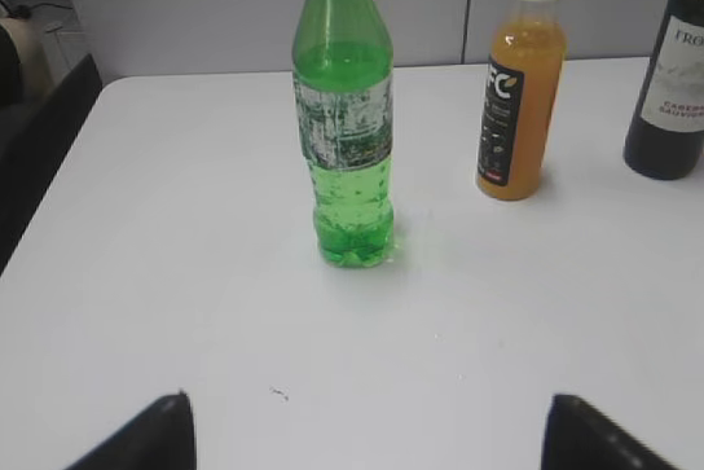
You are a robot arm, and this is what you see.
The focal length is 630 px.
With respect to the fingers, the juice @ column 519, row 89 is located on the right.
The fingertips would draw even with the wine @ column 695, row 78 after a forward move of 0.36 m.
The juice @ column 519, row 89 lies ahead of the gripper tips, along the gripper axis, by 0.34 m.
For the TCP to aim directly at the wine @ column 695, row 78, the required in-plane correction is 0.23 m to the right and 0.04 m up.
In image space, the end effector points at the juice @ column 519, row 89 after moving up.
